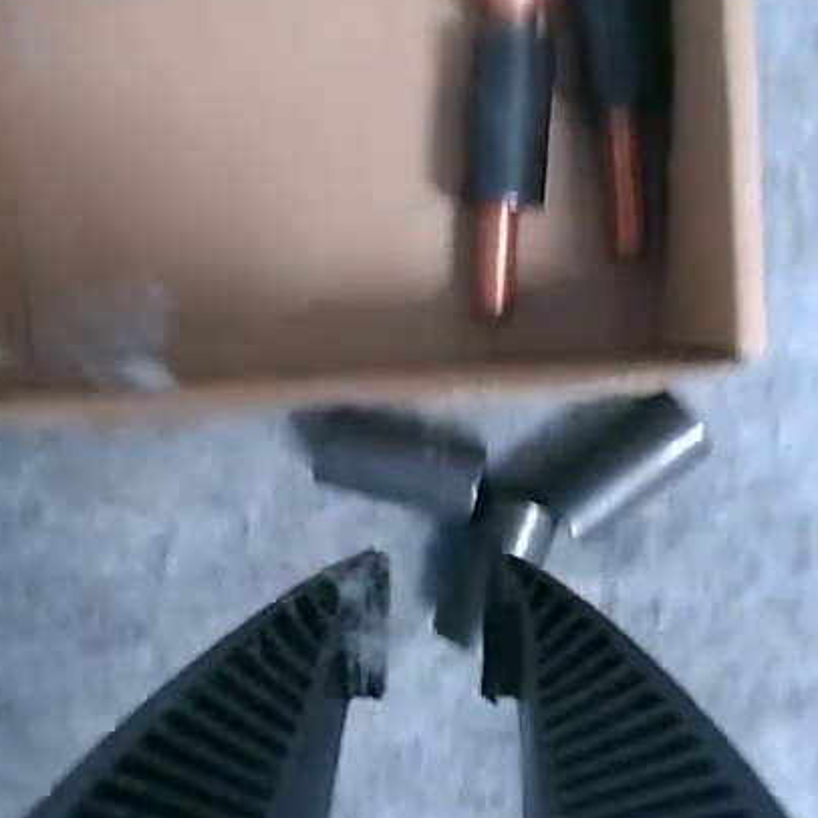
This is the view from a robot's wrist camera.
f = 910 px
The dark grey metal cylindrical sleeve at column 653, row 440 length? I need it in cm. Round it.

That's around 3 cm.

